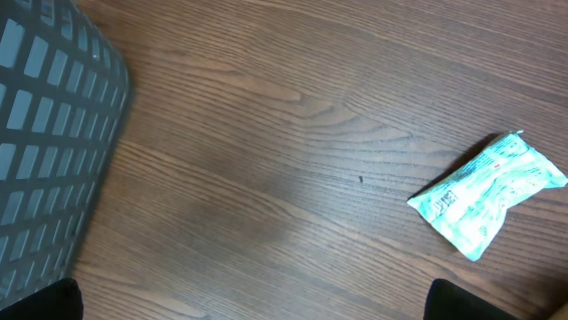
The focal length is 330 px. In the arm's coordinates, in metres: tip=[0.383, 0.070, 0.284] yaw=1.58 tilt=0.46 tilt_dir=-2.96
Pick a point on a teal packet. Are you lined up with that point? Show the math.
Teal packet: pixel (463, 205)
Going straight down, the gripper lands at: (267, 209)
Offset right in the picture ~ 0.205 m
Offset up in the picture ~ 0.010 m
Picture right, in the arm's axes = (cos(yaw), sin(yaw)) = (cos(1.58), sin(1.58)) = (-0.009, 1.000)
Picture up, in the arm's axes = (-sin(yaw), cos(yaw)) = (-1.000, -0.009)
Move = offset right * picture right + offset up * picture up = 0.205 * (-0.009, 1.000) + 0.010 * (-1.000, -0.009) = (-0.012, 0.205) m
Goal = tip + move = (0.383, 0.070) + (-0.012, 0.205) = (0.371, 0.275) m
Length of the move = sqrt((-0.012)**2 + 0.205**2) = 0.205 m
Lined up (within 0.02 m)? 0.205 >= 0.02, so no
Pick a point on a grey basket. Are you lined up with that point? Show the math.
Grey basket: pixel (28, 87)
Going straight down, the gripper lands at: (267, 209)
Offset right in the picture ~ -0.158 m
Offset up in the picture ~ 0.095 m
Picture right, in the arm's axes = (cos(yaw), sin(yaw)) = (cos(1.58), sin(1.58)) = (-0.009, 1.000)
Picture up, in the arm's axes = (-sin(yaw), cos(yaw)) = (-1.000, -0.009)
Move = offset right * picture right + offset up * picture up = -0.158 * (-0.009, 1.000) + 0.095 * (-1.000, -0.009) = (-0.094, -0.159) m
Goal = tip + move = (0.383, 0.070) + (-0.094, -0.159) = (0.289, -0.089) m
Length of the move = sqrt((-0.094)**2 + (-0.159)**2) = 0.185 m
Lined up (within 0.02 m)? 0.185 >= 0.02, so no
